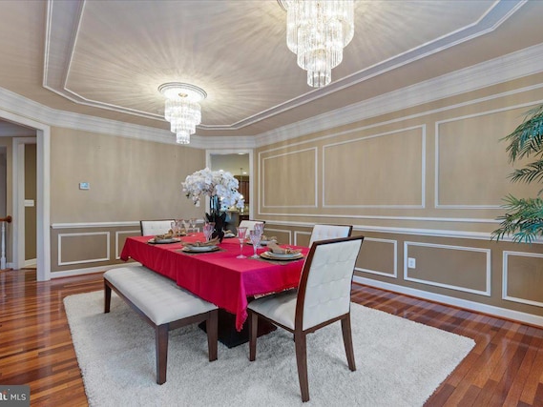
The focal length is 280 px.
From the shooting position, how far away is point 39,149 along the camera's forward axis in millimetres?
3986

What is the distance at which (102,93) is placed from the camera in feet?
11.2

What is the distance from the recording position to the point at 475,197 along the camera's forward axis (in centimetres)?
284

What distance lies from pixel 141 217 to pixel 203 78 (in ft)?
9.68

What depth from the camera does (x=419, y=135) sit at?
3283 mm

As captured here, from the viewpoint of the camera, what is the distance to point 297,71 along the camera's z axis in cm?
290

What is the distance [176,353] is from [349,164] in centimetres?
313

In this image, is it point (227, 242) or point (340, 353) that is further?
point (227, 242)

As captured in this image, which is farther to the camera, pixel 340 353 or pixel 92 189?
pixel 92 189

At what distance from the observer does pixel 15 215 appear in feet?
15.6

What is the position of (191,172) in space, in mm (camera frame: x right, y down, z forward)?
(-1583, -603, 5533)

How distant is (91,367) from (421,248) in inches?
129

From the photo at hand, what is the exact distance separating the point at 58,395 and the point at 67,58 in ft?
8.77

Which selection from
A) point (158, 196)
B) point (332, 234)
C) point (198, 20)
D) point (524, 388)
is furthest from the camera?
point (158, 196)

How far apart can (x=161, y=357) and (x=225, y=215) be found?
1239 mm

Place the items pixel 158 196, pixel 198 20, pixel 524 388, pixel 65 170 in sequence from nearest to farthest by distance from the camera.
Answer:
pixel 524 388 → pixel 198 20 → pixel 65 170 → pixel 158 196

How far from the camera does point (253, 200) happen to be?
18.6 feet

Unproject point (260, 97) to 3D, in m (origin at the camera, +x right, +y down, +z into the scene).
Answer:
(-0.15, -1.37, 3.63)

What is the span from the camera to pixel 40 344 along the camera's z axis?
2152mm

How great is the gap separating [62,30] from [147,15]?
73 centimetres

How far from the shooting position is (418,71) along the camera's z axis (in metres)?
2.87

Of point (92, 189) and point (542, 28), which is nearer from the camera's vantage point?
point (542, 28)

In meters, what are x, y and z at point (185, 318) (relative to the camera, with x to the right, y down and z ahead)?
(-0.55, 0.74, 1.79)
